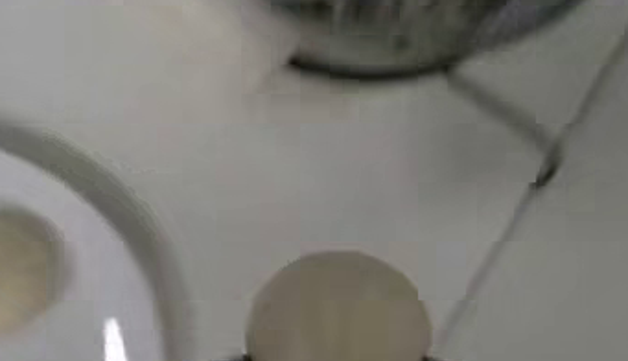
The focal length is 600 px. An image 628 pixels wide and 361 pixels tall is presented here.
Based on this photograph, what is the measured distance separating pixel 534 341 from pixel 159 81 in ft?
1.276

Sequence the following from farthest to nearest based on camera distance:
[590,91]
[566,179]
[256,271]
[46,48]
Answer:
[590,91] > [566,179] > [256,271] > [46,48]

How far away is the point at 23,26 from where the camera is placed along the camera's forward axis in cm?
44.3

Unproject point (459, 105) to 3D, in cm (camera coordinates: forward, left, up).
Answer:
(58.4, -13.8, 7.0)

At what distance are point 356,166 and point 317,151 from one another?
0.131 feet

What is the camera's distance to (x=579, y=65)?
639mm

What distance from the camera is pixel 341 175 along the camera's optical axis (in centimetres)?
54.0

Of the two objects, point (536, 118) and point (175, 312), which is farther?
point (536, 118)

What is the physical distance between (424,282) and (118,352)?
0.928 ft

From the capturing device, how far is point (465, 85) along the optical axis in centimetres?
58.6

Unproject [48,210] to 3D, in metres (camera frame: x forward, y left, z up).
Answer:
(0.436, 0.194, -0.023)

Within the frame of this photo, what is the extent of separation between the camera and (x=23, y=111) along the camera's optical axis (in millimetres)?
443

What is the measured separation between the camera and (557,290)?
21.08 inches

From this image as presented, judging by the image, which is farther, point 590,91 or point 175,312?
point 590,91

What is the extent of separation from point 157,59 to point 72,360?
0.241 meters

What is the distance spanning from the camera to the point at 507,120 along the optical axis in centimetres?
60.6

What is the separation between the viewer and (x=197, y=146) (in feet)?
1.613

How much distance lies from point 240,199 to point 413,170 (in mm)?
168

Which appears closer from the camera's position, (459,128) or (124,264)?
(124,264)

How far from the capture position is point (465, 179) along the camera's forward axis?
1.929 ft

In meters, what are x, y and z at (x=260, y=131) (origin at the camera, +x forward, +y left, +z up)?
(0.511, 0.045, 0.040)

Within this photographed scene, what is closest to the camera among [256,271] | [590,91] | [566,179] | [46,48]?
[46,48]

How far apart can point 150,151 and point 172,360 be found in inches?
6.70
